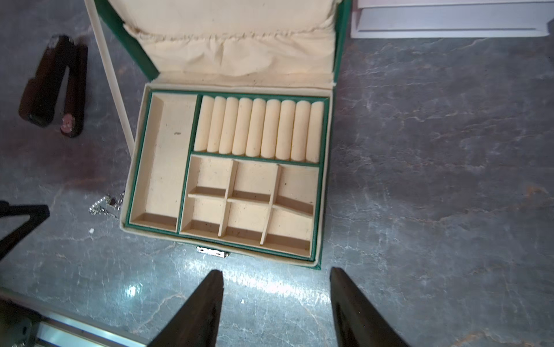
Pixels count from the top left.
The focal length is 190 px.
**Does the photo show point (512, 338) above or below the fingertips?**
Point (512, 338) appears below the fingertips in the photo.

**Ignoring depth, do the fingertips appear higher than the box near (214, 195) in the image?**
No.

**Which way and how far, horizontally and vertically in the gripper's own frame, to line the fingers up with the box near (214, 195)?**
It's 69 millimeters left and 36 millimeters down.

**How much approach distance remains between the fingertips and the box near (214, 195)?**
122 millimeters in the pointing direction.

